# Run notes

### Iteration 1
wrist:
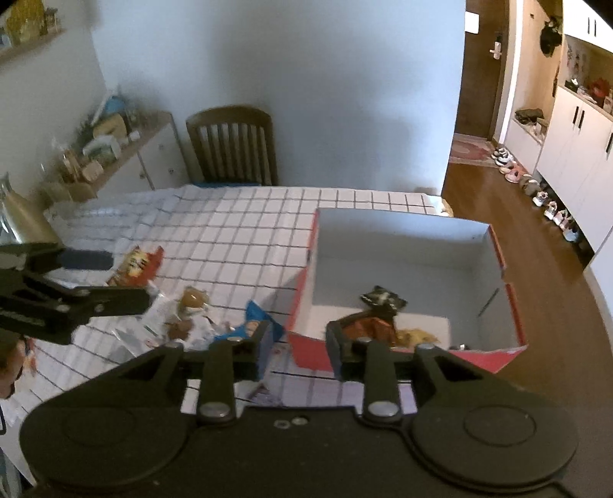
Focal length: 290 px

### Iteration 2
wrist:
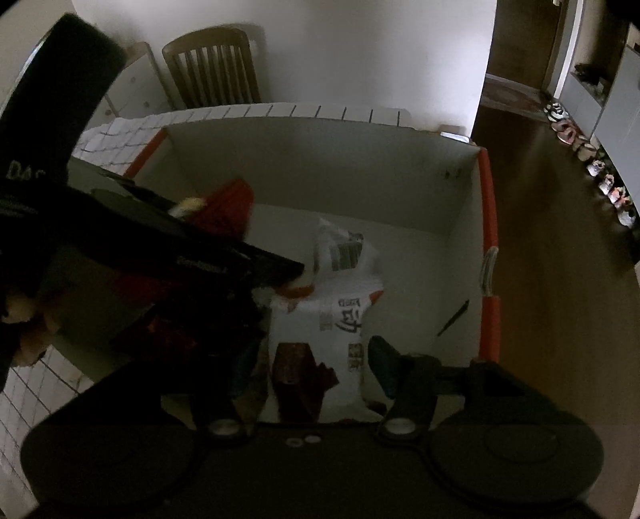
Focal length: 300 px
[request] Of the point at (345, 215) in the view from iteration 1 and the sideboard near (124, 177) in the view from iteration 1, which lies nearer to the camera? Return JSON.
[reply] {"value": "point at (345, 215) in the view from iteration 1"}
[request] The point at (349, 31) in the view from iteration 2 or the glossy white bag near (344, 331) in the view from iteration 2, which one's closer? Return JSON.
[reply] {"value": "glossy white bag near (344, 331) in the view from iteration 2"}

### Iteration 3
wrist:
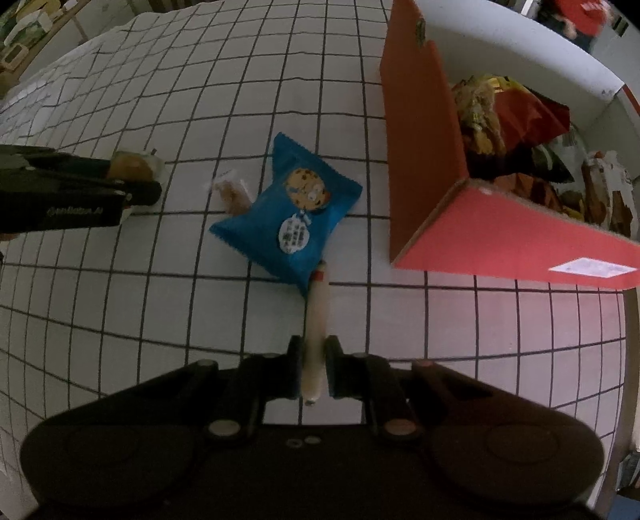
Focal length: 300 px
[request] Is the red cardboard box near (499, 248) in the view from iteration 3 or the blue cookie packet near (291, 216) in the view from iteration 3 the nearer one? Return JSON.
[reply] {"value": "red cardboard box"}
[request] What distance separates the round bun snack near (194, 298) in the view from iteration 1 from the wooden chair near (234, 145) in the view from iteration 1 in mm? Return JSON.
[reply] {"value_mm": 979}
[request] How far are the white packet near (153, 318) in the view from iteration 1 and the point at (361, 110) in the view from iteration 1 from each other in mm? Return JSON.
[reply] {"value_mm": 1071}
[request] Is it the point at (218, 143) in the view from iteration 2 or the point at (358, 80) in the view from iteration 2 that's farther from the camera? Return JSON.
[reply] {"value": "point at (358, 80) in the view from iteration 2"}
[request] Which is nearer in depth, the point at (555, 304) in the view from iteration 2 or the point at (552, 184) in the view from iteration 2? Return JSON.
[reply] {"value": "point at (555, 304) in the view from iteration 2"}
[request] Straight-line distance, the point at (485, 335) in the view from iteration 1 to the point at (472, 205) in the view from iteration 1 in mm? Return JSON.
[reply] {"value_mm": 1740}
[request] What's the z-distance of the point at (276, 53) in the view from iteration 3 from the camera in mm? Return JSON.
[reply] {"value_mm": 241}
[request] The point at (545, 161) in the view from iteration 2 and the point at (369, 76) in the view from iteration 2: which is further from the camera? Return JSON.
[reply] {"value": "point at (545, 161) in the view from iteration 2"}
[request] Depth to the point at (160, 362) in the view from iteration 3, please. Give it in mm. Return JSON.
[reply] {"value_mm": 171}
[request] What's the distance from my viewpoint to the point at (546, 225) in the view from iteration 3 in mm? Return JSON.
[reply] {"value_mm": 89}
